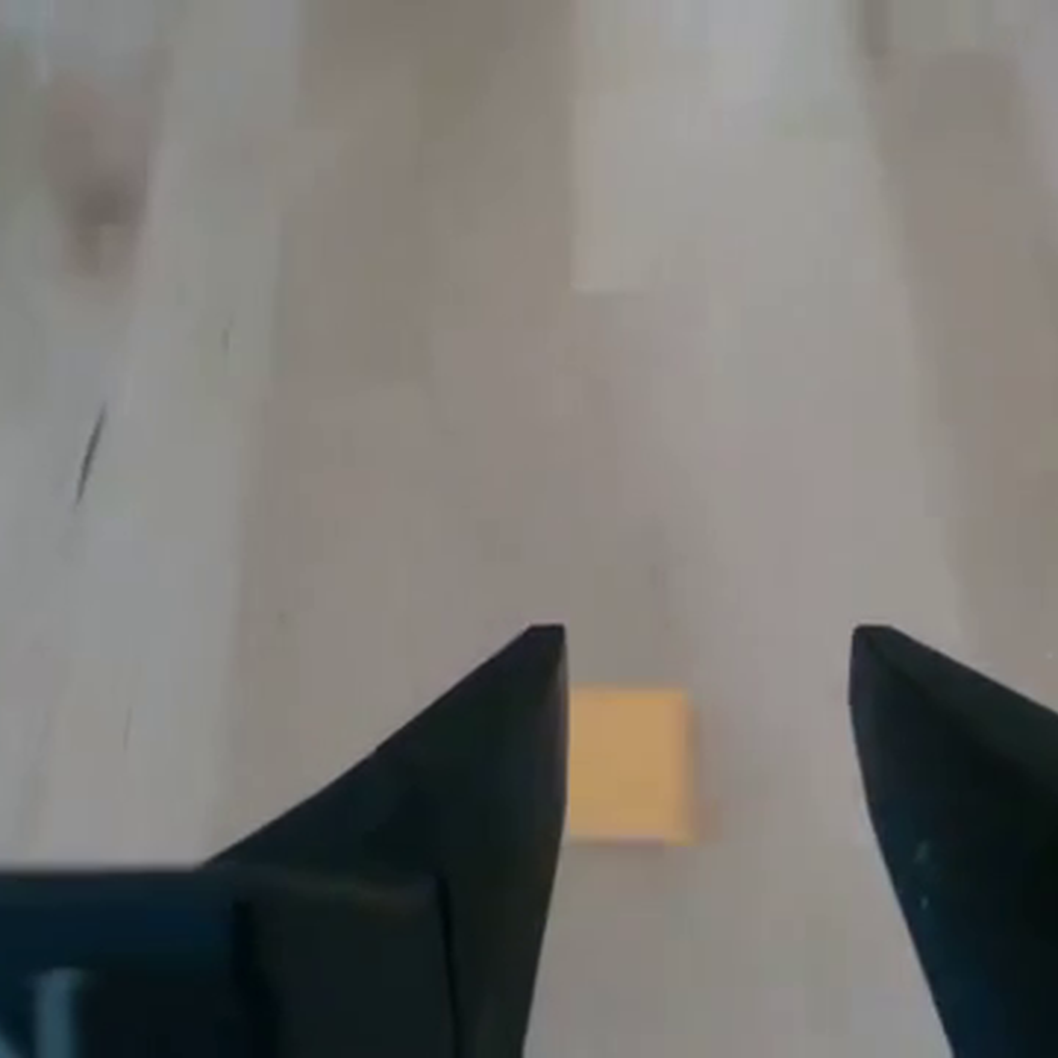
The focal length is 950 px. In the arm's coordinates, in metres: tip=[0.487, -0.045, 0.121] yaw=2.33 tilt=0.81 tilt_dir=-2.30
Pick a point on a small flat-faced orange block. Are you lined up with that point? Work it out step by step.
Small flat-faced orange block: at (633, 762)
Going straight down, the gripper lands at: (705, 835)
Gap right in the picture ≈ -0.017 m
Gap up in the picture ≈ 0.016 m
Picture right, in the arm's axes = (cos(yaw), sin(yaw)) = (cos(2.33), sin(2.33)) = (-0.688, 0.725)
Picture up, in the arm's axes = (-sin(yaw), cos(yaw)) = (-0.725, -0.688)
Move = gap right × picture right + gap up × picture up = -0.017 × (-0.688, 0.725) + 0.016 × (-0.725, -0.688) = (0.000, -0.023) m
Goal = tip + move = (0.487, -0.045) + (0.000, -0.023) = (0.487, -0.068) m
Length of the move = √(0.000² + (-0.023)²) = 0.023 m
Lined up (within 0.02 m)? 0.023 ≥ 0.02, so no
